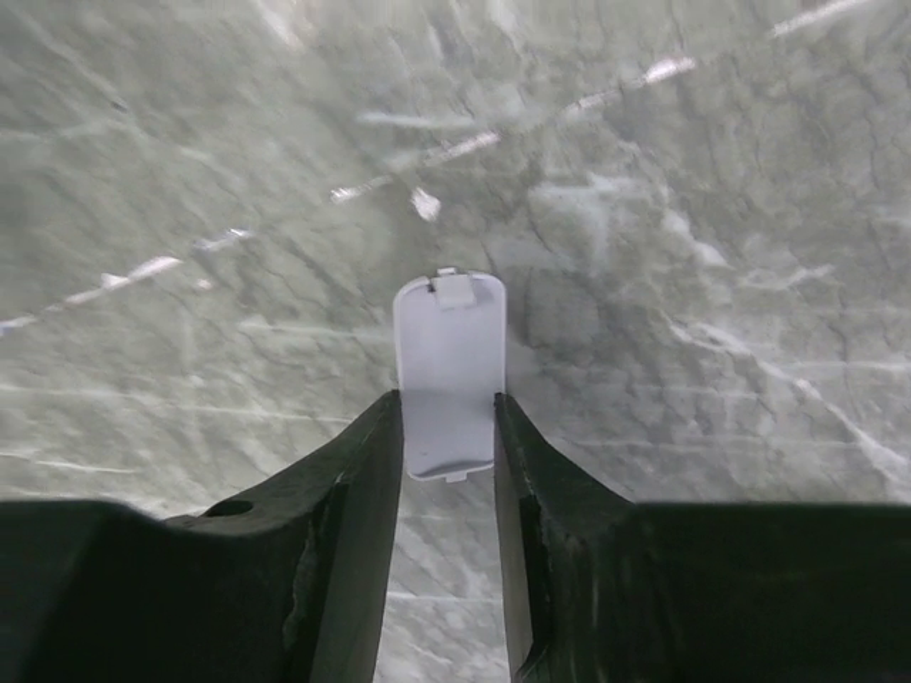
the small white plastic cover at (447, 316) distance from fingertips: 2.6 cm
